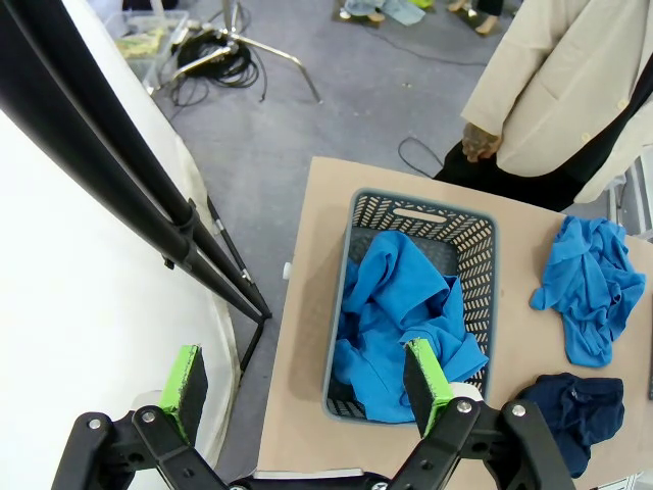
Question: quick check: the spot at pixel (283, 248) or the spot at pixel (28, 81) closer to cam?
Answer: The spot at pixel (28, 81).

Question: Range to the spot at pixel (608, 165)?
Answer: 64.7 cm.

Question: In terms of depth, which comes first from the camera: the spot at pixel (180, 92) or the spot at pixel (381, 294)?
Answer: The spot at pixel (381, 294).

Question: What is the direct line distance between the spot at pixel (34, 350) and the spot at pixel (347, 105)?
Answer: 164.8 cm.

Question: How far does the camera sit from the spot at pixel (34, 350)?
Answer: 31.2 cm.

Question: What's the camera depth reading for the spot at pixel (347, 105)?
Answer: 169.0 cm.

